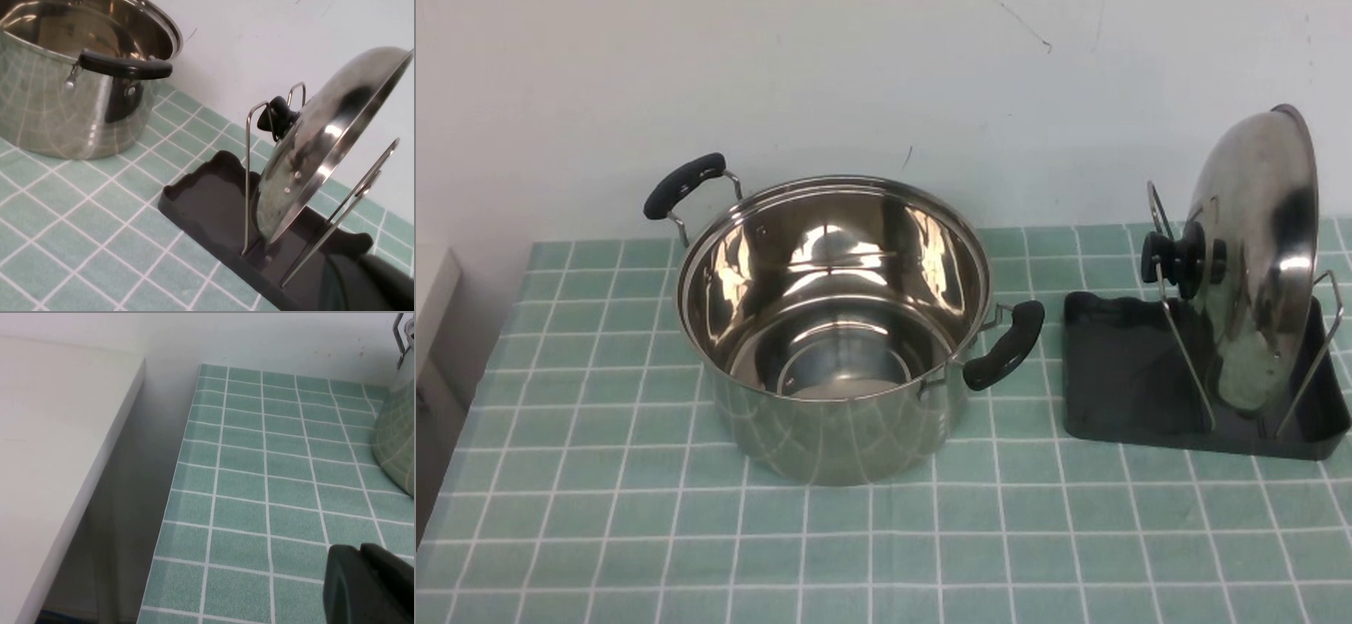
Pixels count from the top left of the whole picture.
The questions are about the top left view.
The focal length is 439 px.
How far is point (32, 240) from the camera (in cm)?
38.7
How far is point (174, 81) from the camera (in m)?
0.667
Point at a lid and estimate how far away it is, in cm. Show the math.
Pixel: (319, 151)
Edge pixels: (256, 222), (386, 47)
Size in pixels = √((386 - 256)² + (222 - 47)²) = 218 px
Actual size ≈ 18.2 cm
Depth = focal length · actual size / size in pixels = 439 · 18.2 / 218 = 36.7 cm
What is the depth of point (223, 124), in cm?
62.9
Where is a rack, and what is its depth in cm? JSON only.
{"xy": [201, 202], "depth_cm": 49.7}
